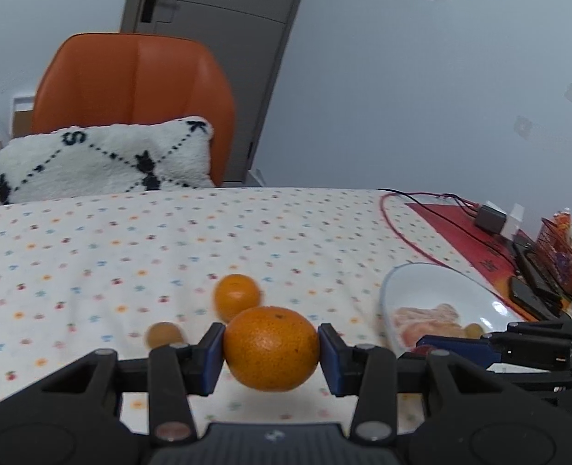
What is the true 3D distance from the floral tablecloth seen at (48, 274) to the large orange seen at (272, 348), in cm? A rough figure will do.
23
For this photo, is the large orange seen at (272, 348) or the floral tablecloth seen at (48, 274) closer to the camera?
large orange
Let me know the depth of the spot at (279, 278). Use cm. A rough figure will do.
34
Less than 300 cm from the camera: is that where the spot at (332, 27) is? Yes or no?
Yes.
